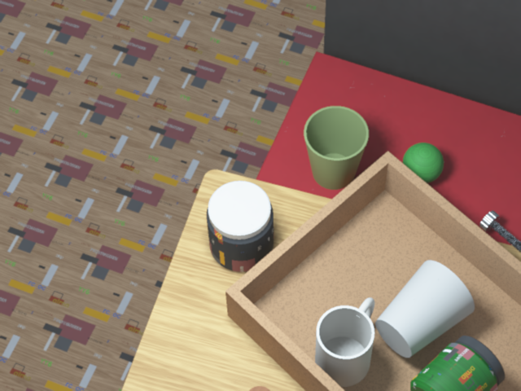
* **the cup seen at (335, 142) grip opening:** 0.08 m
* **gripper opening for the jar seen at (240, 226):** 0.08 m
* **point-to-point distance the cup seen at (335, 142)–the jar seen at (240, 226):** 0.23 m
